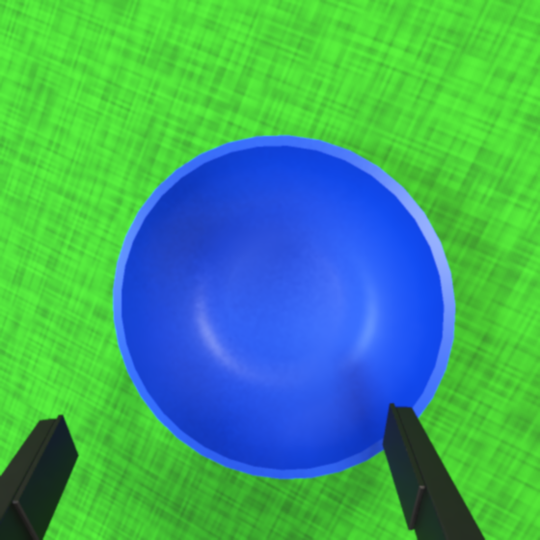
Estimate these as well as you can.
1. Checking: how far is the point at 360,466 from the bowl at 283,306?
about 0.067 meters
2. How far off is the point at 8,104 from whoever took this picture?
about 0.170 meters
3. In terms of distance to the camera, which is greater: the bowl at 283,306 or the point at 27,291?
the point at 27,291
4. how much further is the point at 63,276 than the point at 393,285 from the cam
about 0.035 meters
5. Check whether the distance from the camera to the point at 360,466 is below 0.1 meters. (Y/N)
N
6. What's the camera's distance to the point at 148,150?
about 0.160 meters
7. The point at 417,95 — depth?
about 0.139 meters
